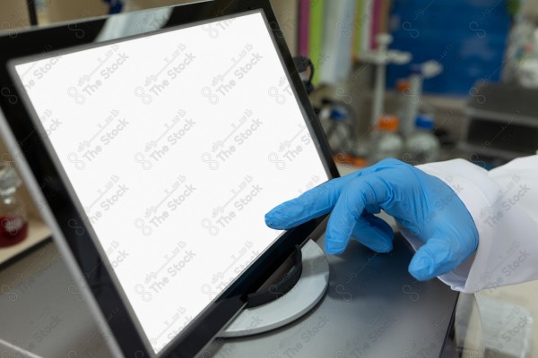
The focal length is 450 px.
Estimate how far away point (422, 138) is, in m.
2.266
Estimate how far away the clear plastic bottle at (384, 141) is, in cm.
226.0
